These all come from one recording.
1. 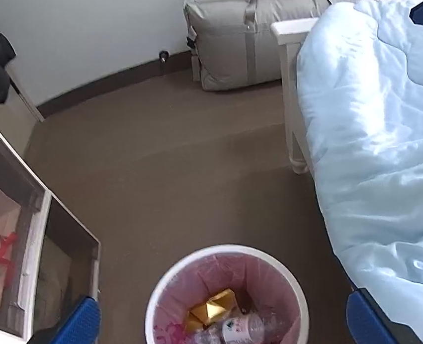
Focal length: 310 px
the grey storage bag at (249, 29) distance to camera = 95 centimeters
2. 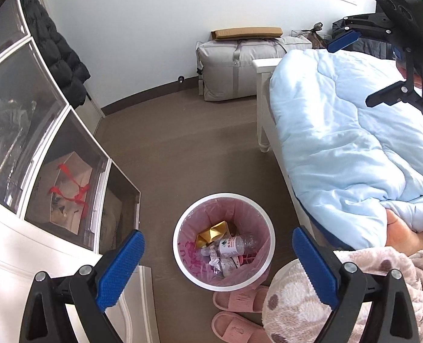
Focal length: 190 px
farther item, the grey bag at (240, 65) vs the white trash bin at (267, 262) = the grey bag
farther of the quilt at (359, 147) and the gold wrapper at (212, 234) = the gold wrapper
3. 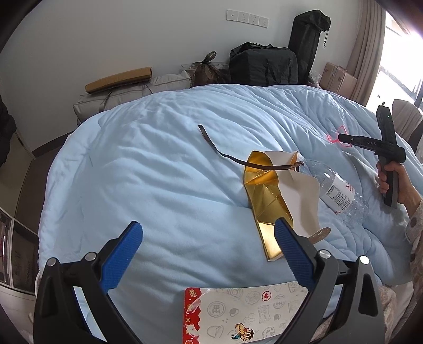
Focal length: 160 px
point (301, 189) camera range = 19 centimeters
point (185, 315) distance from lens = 11 centimeters
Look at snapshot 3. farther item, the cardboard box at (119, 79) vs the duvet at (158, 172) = the cardboard box
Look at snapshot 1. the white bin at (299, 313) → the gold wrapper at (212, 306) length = 20 centimeters
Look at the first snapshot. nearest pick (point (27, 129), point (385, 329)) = point (385, 329)
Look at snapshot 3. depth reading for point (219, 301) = 13 centimeters
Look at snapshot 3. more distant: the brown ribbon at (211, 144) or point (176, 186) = the brown ribbon at (211, 144)
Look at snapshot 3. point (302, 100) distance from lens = 44 centimeters
